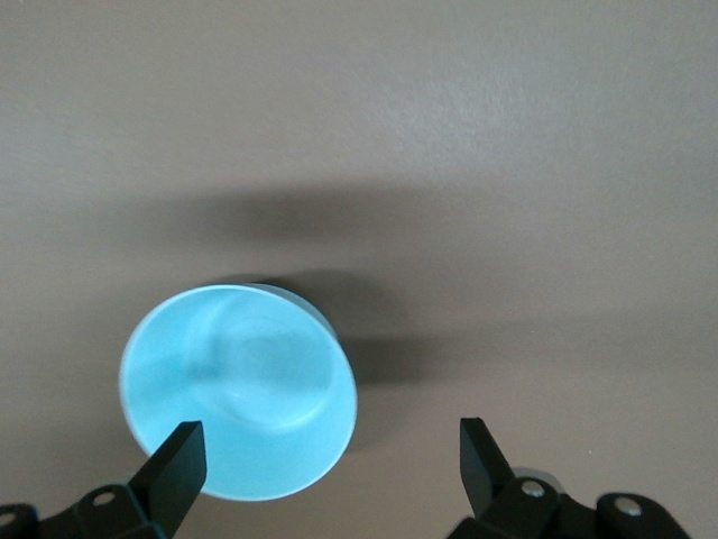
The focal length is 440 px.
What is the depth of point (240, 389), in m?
0.266
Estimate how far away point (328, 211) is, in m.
0.245
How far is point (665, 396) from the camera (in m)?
0.257
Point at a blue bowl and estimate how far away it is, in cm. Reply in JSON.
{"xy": [245, 359], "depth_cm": 26.2}
